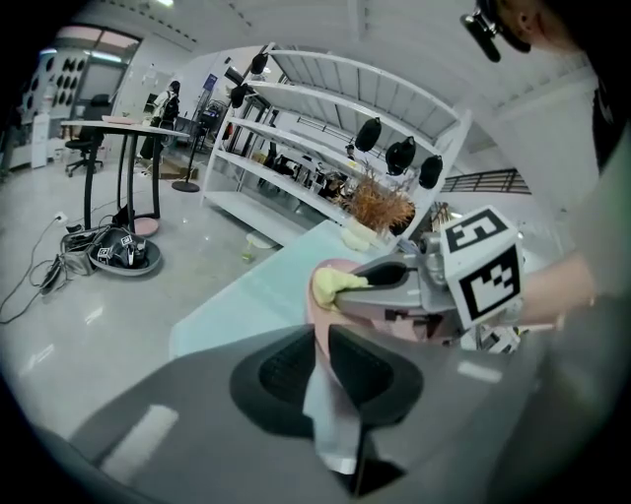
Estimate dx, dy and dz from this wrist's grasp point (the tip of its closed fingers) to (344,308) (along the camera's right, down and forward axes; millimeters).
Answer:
(22, 14, 52)

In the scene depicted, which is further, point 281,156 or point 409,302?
point 281,156

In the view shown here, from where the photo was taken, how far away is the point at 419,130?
1159 mm

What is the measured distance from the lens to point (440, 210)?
13.799 feet

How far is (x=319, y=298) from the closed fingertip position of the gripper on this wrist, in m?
0.054

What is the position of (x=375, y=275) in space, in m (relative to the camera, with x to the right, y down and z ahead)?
(0.073, 0.032, 0.181)

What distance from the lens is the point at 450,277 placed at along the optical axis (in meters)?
0.086

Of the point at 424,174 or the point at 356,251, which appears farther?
the point at 424,174

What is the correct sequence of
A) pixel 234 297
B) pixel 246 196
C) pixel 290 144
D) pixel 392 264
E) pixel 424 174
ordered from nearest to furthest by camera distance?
pixel 234 297
pixel 392 264
pixel 424 174
pixel 290 144
pixel 246 196

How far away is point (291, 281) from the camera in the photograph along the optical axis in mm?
197

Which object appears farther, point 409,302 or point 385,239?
point 385,239

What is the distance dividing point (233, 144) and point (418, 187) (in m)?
6.078

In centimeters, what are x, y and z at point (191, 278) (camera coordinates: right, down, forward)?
(-80.8, 18.0, 77.6)

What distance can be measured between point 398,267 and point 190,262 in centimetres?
120.7

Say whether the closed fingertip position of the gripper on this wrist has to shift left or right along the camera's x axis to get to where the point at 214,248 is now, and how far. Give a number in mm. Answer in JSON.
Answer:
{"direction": "left", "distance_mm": 857}

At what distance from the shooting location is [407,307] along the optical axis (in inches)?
4.57

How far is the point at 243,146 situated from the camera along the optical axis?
193.08 inches

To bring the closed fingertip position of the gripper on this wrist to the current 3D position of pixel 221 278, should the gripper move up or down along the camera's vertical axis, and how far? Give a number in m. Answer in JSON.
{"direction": "down", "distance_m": 0.139}

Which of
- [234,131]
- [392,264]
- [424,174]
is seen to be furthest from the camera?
[234,131]

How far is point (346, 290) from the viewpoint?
166 millimetres

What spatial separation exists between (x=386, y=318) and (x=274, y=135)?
5.053ft

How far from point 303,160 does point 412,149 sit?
5.953 feet

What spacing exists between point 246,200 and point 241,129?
500.8 cm

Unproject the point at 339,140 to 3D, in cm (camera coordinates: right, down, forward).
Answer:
(89.6, -457.0, 530.2)

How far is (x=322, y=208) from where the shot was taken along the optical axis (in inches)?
45.62

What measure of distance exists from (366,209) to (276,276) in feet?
1.020

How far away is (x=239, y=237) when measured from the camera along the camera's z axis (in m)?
1.359
